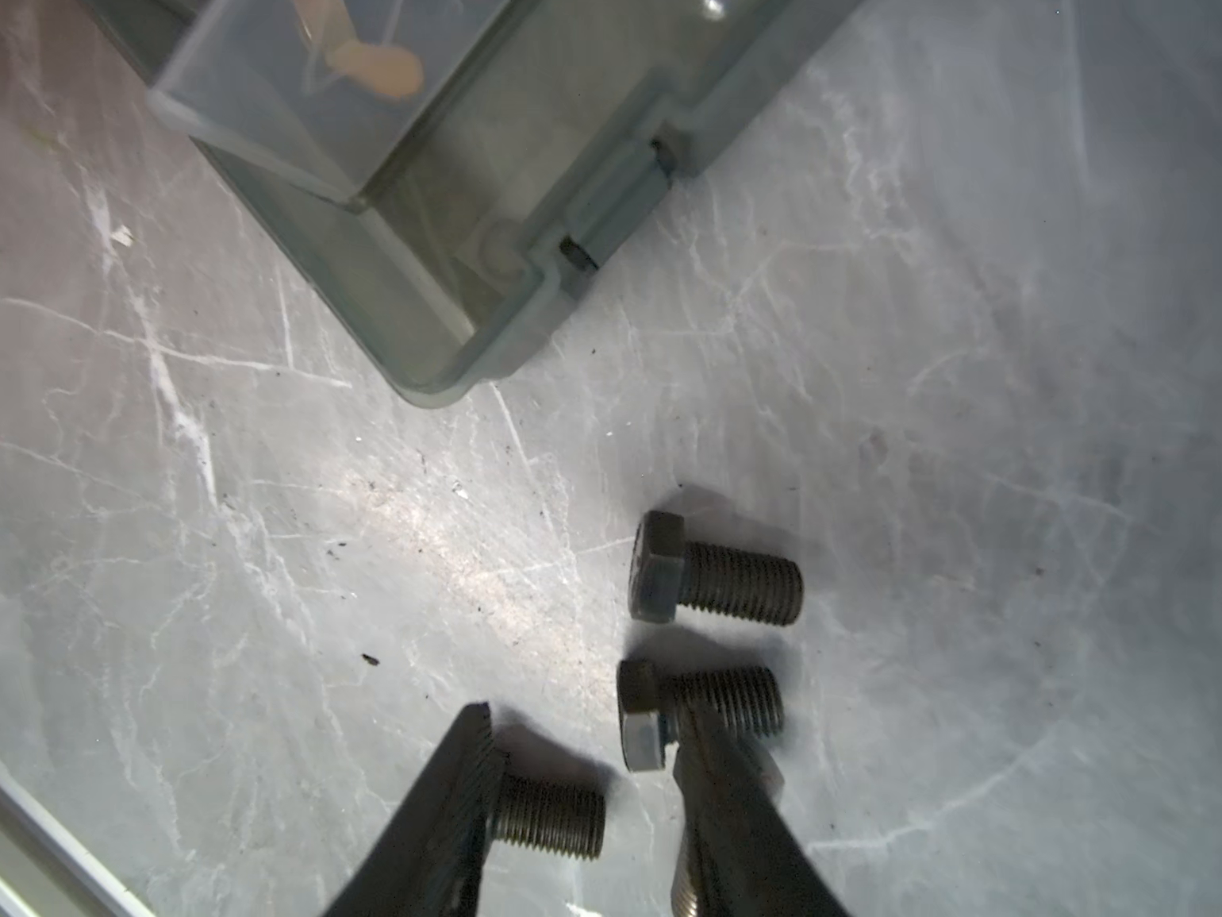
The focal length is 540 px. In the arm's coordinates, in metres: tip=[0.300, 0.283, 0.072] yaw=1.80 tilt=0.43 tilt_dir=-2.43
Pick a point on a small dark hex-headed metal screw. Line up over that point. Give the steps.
Small dark hex-headed metal screw: at (711, 577)
Spot straight below the gripper: (623, 600)
Offset right in the picture: about 0.023 m
Offset up in the picture: about 0.013 m
Picture right, in the arm's axes = (cos(yaw), sin(yaw)) = (cos(1.80), sin(1.80)) = (-0.227, 0.974)
Picture up, in the arm's axes = (-sin(yaw), cos(yaw)) = (-0.974, -0.227)
Move = offset right * picture right + offset up * picture up = 0.023 * (-0.227, 0.974) + 0.013 * (-0.974, -0.227) = (-0.018, 0.019) m
New position = tip + move = (0.300, 0.283) + (-0.018, 0.019) = (0.282, 0.302) m
Length of the move = sqrt((-0.018)^2 + 0.019^2) = 0.026 m
Already lined up (within 0.02 m)? 0.026 >= 0.02, so no
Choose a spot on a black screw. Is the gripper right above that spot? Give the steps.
Black screw: at (547, 815)
Spot straight below the gripper: (623, 600)
Offset right in the picture: about -0.020 m
Offset up in the picture: about -0.054 m
Picture right, in the arm's axes = (cos(yaw), sin(yaw)) = (cos(1.80), sin(1.80)) = (-0.227, 0.974)
Picture up, in the arm's axes = (-sin(yaw), cos(yaw)) = (-0.974, -0.227)
Move = offset right * picture right + offset up * picture up = -0.020 * (-0.227, 0.974) + (-0.054) * (-0.974, -0.227) = (0.057, -0.007) m
New position = tip + move = (0.300, 0.283) + (0.057, -0.007) = (0.357, 0.276) m
Length of the move = sqrt(0.057^2 + (-0.007)^2) = 0.057 m
Lined up (within 0.02 m)? 0.057 >= 0.02, so no
